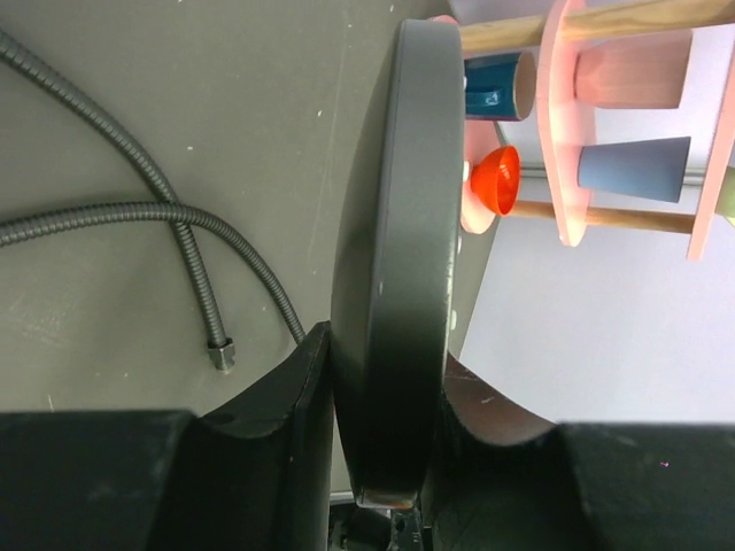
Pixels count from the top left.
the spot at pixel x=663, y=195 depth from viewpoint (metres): 0.59
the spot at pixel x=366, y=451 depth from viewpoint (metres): 0.09
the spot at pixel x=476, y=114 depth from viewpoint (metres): 0.58
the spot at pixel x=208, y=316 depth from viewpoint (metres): 0.38
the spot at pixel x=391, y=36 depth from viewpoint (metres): 0.55
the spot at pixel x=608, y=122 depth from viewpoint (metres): 0.78
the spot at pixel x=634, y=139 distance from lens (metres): 0.81
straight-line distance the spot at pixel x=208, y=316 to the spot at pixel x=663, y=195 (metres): 0.59
